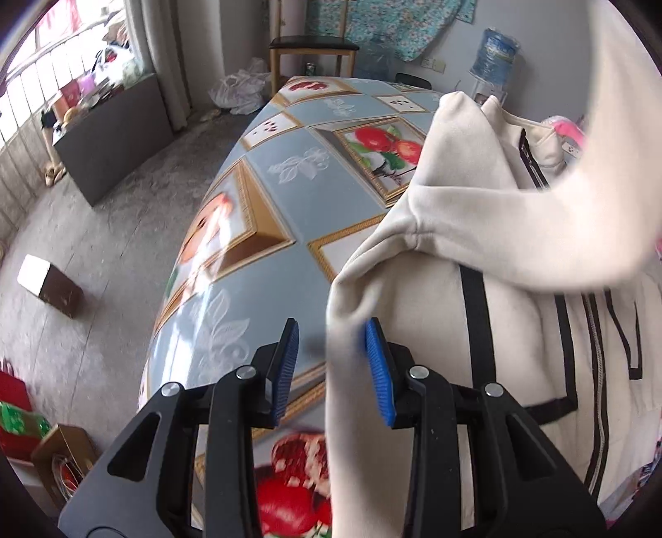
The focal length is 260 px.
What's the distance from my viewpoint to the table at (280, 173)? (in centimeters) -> 20.8
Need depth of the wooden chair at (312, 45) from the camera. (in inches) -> 33.2
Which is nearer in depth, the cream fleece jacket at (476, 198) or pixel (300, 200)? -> cream fleece jacket at (476, 198)
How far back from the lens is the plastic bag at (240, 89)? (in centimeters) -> 108.8
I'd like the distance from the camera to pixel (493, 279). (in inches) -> 5.8
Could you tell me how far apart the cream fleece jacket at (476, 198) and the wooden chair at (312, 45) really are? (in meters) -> 1.201
